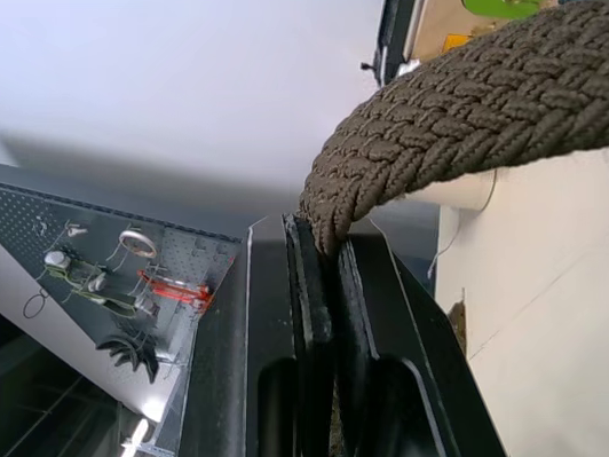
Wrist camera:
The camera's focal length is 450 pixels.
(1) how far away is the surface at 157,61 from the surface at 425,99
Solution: about 836 millimeters
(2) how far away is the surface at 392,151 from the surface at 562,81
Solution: about 25 millimeters
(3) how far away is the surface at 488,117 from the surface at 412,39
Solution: about 475 millimeters
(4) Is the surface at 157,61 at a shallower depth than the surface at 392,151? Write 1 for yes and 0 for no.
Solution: 0
